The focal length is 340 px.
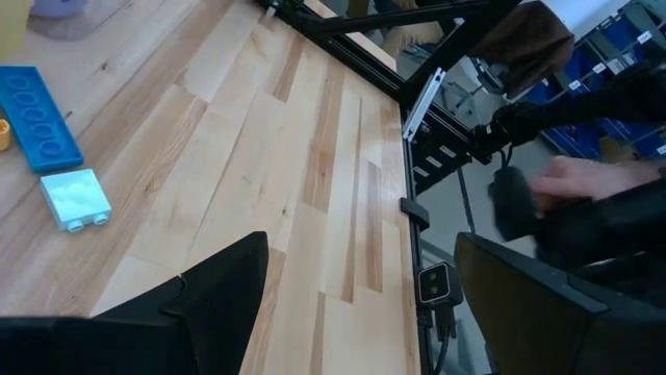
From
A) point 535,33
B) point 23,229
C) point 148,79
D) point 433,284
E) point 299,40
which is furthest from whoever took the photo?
point 535,33

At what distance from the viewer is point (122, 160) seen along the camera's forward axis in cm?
30.1

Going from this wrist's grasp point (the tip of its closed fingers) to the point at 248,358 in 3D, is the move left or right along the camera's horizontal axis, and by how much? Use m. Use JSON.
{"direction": "left", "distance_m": 0.082}

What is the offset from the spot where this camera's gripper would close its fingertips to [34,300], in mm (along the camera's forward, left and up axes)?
(109, 207, -53)

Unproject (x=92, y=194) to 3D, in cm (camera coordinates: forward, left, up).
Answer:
(26.0, 18.9, -0.3)

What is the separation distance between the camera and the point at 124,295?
9.81 inches

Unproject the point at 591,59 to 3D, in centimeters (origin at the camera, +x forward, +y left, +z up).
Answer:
(360.5, -277.6, 141.5)

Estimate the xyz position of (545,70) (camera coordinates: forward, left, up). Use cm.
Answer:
(269.5, -170.2, 97.2)

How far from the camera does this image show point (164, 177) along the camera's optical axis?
12.47 inches

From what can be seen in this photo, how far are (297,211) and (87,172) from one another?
20.2 cm

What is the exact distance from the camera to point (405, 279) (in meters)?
0.440

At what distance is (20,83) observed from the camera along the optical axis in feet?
0.898

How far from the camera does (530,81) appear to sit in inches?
110.70

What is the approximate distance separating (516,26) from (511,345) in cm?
335.3

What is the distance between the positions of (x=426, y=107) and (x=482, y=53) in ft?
9.380

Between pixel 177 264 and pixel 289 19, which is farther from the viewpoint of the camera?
pixel 289 19

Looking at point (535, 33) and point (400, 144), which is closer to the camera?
point (400, 144)

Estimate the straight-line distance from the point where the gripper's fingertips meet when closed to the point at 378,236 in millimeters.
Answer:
348

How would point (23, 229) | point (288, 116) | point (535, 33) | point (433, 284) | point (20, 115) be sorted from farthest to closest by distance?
point (535, 33), point (288, 116), point (433, 284), point (20, 115), point (23, 229)

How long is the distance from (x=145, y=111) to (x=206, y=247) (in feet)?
0.512

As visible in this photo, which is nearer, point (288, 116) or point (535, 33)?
point (288, 116)

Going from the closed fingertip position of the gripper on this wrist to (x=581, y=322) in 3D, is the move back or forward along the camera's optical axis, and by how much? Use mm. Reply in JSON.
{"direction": "back", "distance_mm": 50}

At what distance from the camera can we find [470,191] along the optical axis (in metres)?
2.742

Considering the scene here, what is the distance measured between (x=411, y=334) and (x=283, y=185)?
0.761 feet

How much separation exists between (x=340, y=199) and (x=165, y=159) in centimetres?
21.4

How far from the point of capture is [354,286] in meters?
0.383

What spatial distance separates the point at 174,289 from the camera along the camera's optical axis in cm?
6.7
